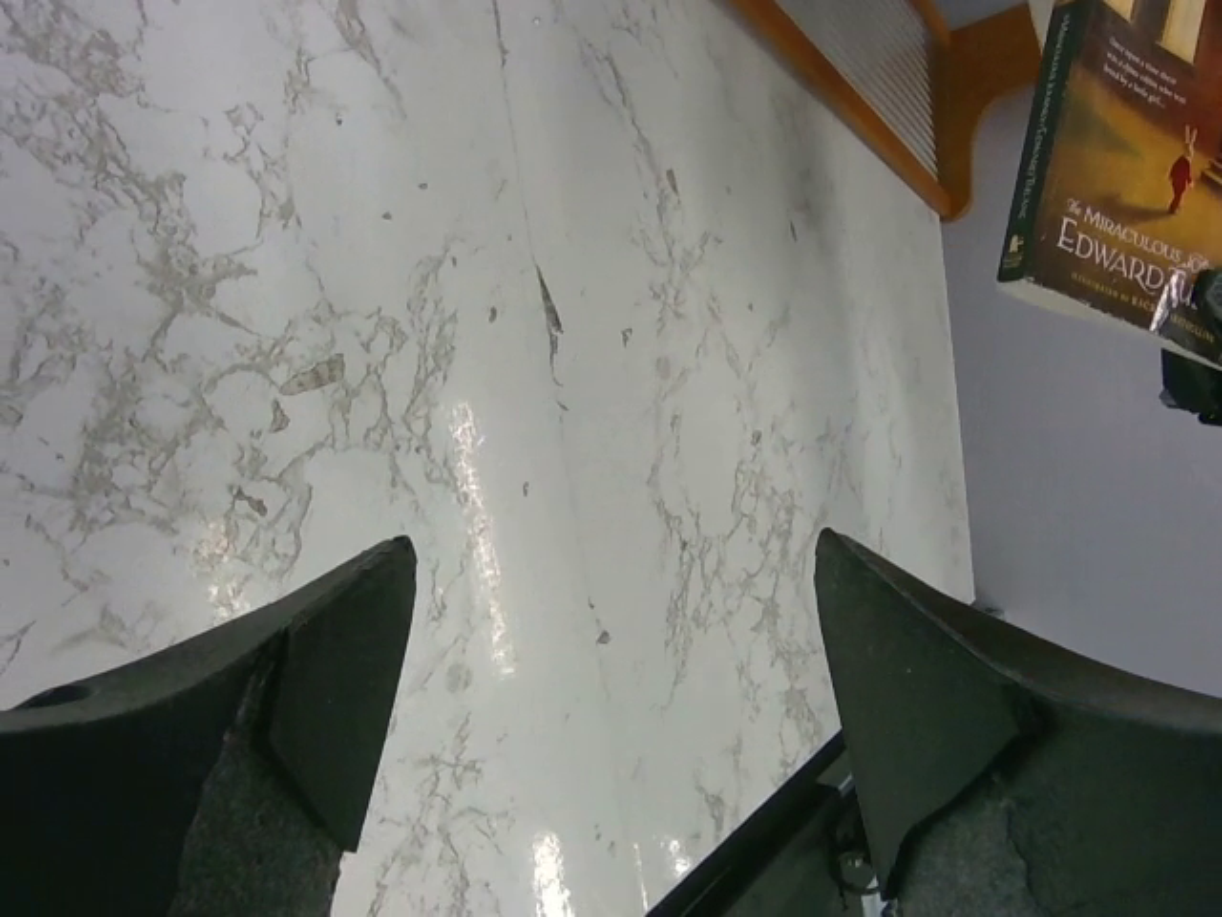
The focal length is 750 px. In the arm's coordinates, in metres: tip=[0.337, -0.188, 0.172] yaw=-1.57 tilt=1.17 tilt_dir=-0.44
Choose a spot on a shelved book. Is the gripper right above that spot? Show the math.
Shelved book: at (1114, 234)
Spot straight below the gripper: (294, 549)
Error right in the picture ≈ 0.210 m
Error up in the picture ≈ 0.114 m
Picture right, in the arm's axes = (cos(yaw), sin(yaw)) = (cos(-1.57), sin(-1.57)) = (0.001, -1.000)
Picture up, in the arm's axes = (-sin(yaw), cos(yaw)) = (1.000, 0.001)
Move = error right * picture right + error up * picture up = 0.210 * (0.001, -1.000) + 0.114 * (1.000, 0.001) = (0.114, -0.210) m
Target = tip + move = (0.337, -0.188) + (0.114, -0.210) = (0.451, -0.398) m
Distance to move = sqrt(0.114^2 + (-0.210)^2) = 0.239 m
Lined up (within 0.02 m)? 0.239 >= 0.02, so no
